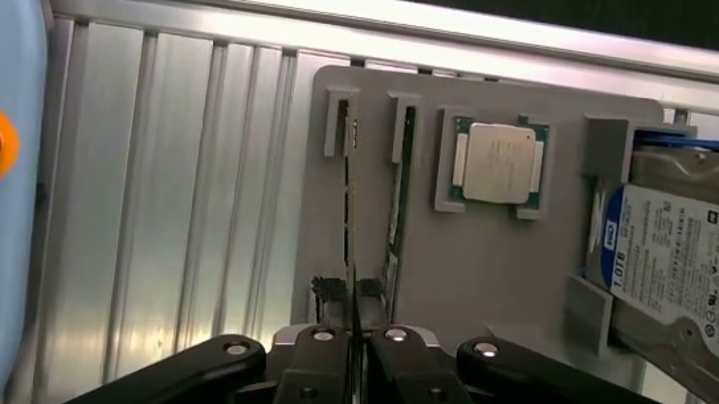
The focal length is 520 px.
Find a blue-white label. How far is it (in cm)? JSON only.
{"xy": [675, 252], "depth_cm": 22.9}
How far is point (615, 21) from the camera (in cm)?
116.5
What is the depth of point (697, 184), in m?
0.222
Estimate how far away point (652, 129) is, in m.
0.264
